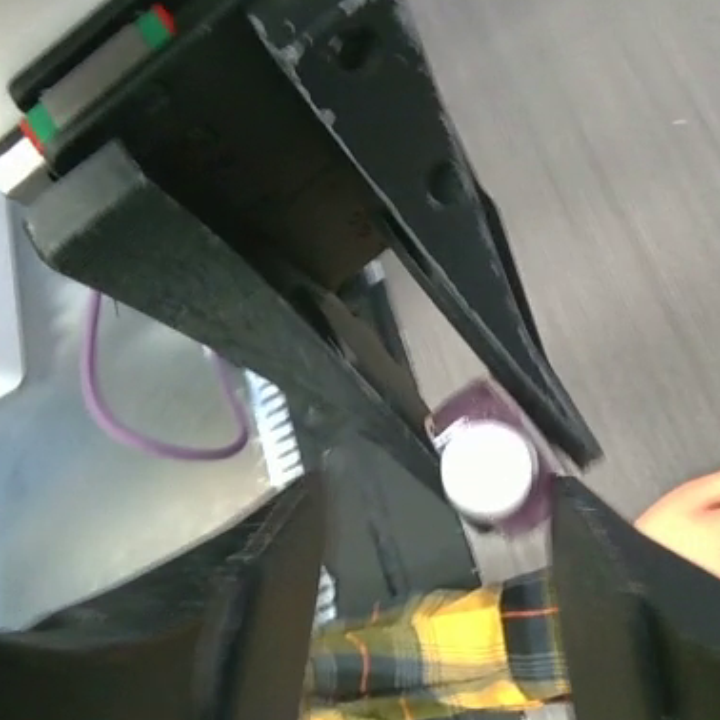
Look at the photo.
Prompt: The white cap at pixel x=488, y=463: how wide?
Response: roughly 16 mm

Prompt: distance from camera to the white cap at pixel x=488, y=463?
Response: Close to 128 mm.

